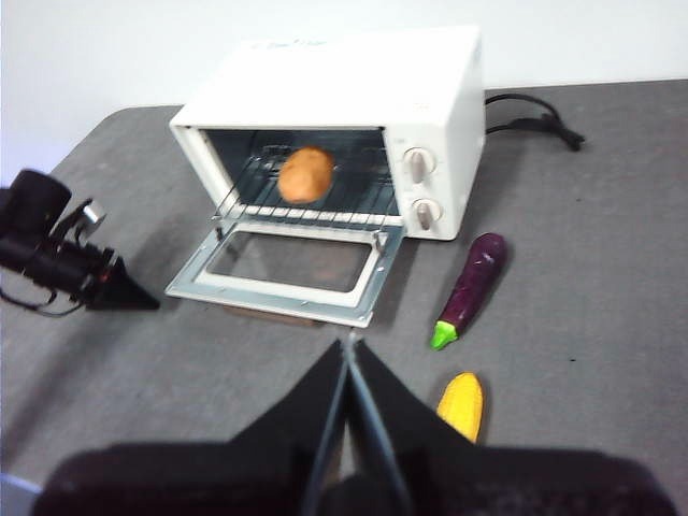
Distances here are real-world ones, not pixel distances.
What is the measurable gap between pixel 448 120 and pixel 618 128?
0.374 m

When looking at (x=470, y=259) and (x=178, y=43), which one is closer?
(x=470, y=259)

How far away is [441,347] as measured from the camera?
1.792ft

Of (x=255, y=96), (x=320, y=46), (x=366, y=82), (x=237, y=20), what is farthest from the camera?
(x=237, y=20)

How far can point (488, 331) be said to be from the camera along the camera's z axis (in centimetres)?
55.3

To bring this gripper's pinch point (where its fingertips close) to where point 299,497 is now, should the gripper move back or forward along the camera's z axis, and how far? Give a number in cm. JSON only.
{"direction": "back", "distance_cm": 6.9}

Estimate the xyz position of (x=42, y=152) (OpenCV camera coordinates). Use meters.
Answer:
(-0.839, -0.283, 1.316)

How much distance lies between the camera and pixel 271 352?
0.604m

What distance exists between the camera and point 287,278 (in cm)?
68.1

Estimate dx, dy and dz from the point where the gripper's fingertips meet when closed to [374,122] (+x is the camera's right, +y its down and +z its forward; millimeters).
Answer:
(24, -171, 389)

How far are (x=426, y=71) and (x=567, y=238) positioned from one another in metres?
0.271

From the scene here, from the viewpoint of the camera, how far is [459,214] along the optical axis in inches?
24.33

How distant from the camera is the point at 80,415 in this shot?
0.598 meters

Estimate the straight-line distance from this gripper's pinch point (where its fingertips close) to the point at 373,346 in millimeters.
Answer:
450

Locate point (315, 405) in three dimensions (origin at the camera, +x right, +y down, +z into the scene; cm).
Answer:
(-0.7, 2.8, 9.1)

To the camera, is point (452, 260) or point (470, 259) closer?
point (470, 259)

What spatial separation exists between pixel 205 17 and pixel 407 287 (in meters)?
0.659

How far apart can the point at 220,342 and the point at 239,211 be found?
20.8cm

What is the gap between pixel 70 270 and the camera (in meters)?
0.587

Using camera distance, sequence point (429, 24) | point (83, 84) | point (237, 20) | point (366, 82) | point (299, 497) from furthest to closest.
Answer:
point (83, 84), point (237, 20), point (429, 24), point (366, 82), point (299, 497)

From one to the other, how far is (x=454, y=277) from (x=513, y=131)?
309mm

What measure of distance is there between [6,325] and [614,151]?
0.934m

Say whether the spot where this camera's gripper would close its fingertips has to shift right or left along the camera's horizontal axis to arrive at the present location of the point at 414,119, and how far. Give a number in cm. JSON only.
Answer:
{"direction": "right", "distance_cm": 6.5}

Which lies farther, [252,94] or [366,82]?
[252,94]

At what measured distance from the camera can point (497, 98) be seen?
832 millimetres

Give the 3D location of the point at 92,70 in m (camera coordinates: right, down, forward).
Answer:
(-0.568, -0.408, 1.066)

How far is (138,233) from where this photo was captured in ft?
2.676
